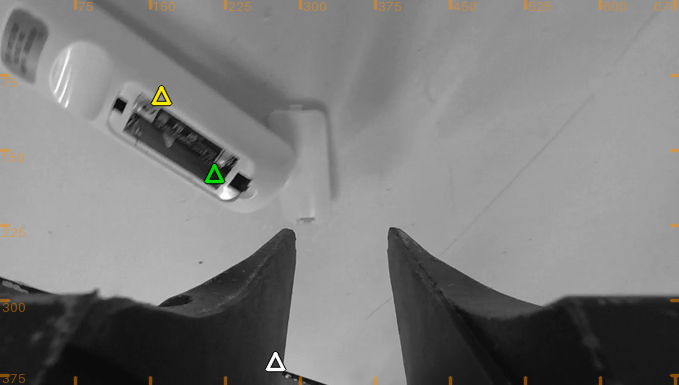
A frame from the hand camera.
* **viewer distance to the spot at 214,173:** 15 centimeters.
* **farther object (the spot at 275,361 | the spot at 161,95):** The spot at 161,95.
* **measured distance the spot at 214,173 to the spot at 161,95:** 4 centimeters.
